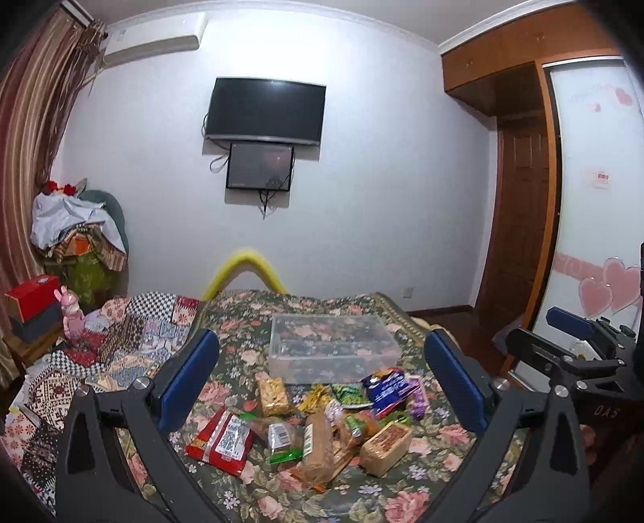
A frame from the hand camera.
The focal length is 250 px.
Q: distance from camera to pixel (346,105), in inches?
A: 57.3 in, roughly.
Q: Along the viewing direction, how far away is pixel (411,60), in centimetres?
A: Looks like 144.6 cm.
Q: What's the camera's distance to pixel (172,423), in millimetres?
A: 61 mm from the camera.
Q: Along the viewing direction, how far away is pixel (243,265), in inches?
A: I'd say 61.5 in.
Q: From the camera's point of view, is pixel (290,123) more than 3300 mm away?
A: nope
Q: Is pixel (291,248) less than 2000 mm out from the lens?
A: yep
